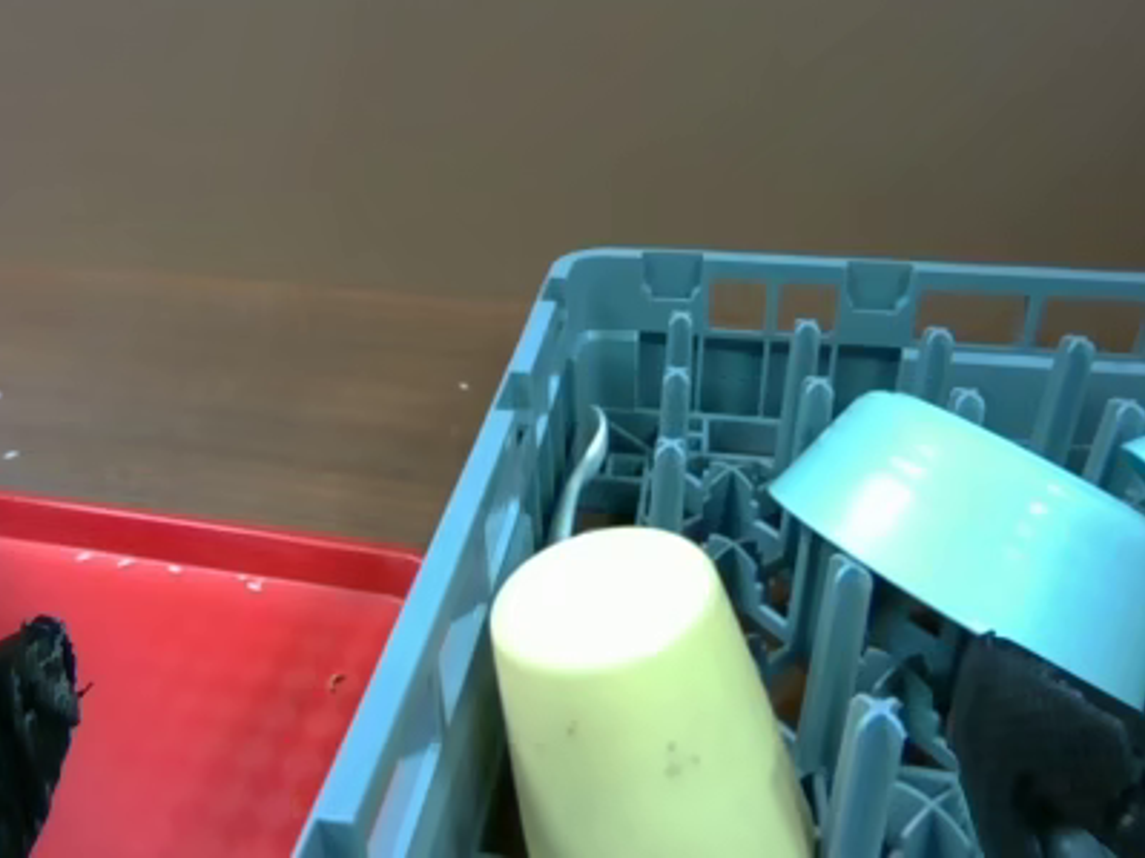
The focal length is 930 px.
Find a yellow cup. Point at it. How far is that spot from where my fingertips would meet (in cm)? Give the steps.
Where the fingertips would meet: at (508, 680), depth ≈ 9.5 cm
Yellow cup: at (644, 738), depth ≈ 20.5 cm
Forward = object depth - fingertip depth = 20.5 - 9.5 = 11.0 cm
Right of the fingertips ≈ 3.0 cm
Down from the fingertips ≈ 5.4 cm
Straight-line distance = √(forward² + right² + down²) = √(11.0² + 3.0² + 5.4²) = 12.6 cm
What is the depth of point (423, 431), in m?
0.50
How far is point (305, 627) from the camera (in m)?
0.37
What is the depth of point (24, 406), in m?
0.54
